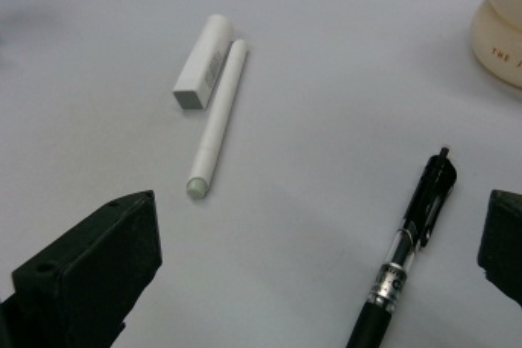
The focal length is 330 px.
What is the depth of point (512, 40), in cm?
18.3
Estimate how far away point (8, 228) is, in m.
0.201
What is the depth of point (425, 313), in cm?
13.7
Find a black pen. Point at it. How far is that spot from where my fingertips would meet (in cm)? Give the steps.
Where the fingertips would meet: pixel (313, 202), depth ~ 11.2 cm
Black pen: pixel (431, 192), depth ~ 16.2 cm
Forward = object depth - fingertip depth = 16.2 - 11.2 = 5.0 cm
Right of the fingertips ~ 6.3 cm
Down from the fingertips ~ -0.2 cm
Distance = sqrt(forward**2 + right**2 + down**2) = sqrt(5.0**2 + 6.3**2 + (-0.2)**2) = 8.0 cm
